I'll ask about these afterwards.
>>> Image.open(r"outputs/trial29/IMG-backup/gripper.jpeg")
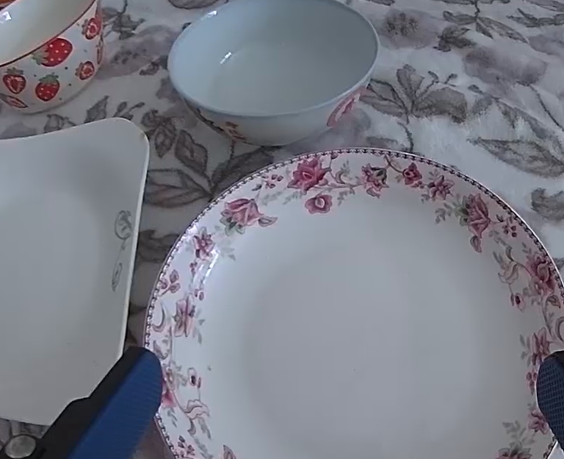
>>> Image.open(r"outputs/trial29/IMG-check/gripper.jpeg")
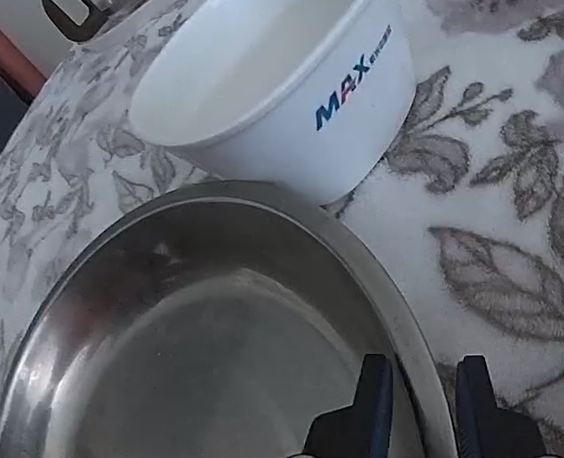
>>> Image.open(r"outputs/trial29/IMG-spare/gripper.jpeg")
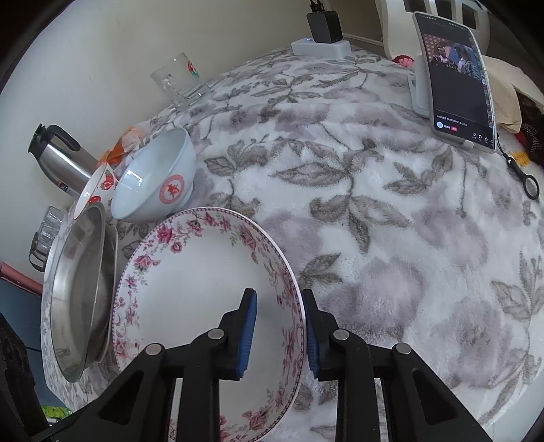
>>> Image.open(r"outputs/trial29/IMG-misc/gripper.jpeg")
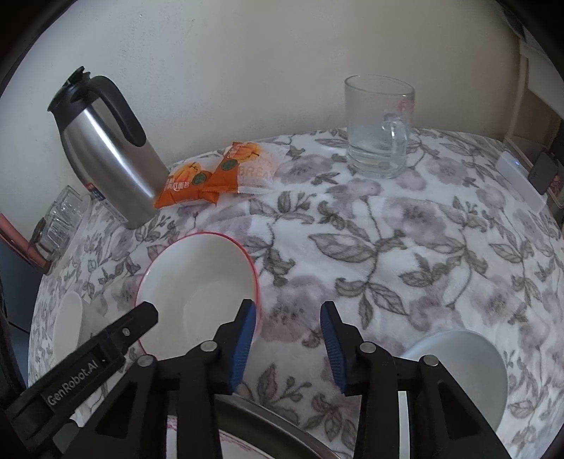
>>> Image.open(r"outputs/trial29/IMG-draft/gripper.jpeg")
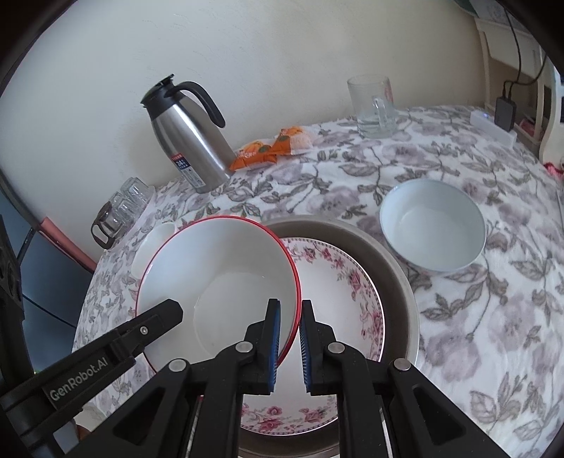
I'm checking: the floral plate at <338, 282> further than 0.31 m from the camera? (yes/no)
no
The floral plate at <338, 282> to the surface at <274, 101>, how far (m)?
0.476
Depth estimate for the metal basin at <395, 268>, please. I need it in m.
0.157
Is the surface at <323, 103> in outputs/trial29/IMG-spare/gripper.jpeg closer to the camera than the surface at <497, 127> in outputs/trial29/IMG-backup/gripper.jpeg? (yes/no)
yes
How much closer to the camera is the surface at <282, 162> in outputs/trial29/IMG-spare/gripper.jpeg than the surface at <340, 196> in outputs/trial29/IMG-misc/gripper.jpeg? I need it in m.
0.059
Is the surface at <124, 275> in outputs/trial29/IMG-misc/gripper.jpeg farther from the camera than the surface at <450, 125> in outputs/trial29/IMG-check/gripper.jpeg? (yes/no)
yes
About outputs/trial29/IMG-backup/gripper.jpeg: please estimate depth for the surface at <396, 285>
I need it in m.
0.205
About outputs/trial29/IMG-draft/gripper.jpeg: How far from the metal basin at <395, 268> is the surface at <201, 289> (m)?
0.161
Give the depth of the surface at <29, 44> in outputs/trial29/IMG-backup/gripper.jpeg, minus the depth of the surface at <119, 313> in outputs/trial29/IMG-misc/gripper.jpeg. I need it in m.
0.103
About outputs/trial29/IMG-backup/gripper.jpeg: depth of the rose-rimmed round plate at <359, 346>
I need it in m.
0.191
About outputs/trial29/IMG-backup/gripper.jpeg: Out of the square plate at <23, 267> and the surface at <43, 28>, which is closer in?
square plate at <23, 267>
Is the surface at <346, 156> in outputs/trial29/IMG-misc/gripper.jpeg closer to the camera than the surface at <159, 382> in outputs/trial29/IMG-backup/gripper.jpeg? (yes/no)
no
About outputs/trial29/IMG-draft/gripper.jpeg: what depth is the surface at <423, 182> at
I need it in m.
0.199
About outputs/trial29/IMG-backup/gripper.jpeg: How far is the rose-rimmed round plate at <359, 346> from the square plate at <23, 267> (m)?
0.187
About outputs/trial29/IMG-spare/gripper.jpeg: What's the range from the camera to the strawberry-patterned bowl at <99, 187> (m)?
0.222
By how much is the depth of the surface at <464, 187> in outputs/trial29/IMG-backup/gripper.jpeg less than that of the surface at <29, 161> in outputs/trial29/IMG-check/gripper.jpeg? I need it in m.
0.282
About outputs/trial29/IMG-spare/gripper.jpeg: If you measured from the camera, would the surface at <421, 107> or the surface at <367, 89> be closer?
surface at <421, 107>
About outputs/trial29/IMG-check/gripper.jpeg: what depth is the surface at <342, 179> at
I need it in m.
0.190
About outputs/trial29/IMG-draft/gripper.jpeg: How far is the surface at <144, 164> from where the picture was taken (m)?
0.585
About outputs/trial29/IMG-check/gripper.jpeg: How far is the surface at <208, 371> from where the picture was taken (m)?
0.196
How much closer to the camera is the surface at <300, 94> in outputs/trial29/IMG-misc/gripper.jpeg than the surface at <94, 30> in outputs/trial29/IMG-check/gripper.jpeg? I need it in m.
0.233
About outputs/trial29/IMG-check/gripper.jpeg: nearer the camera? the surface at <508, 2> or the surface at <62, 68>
surface at <508, 2>
